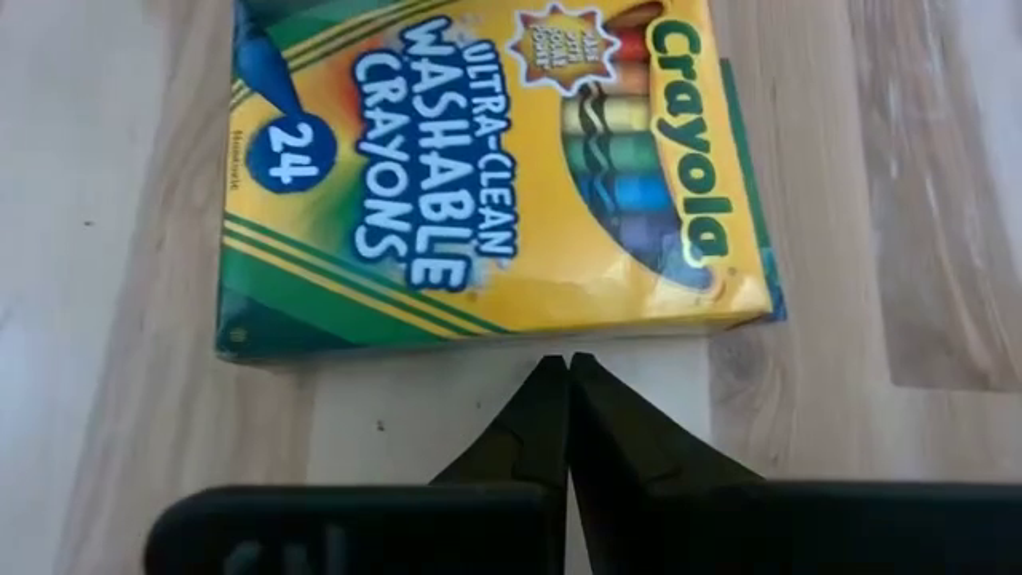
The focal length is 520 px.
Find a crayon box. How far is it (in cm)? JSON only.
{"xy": [491, 184], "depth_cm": 9.1}
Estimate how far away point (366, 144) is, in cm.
9.2
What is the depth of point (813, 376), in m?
0.12
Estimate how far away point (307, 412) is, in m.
0.11
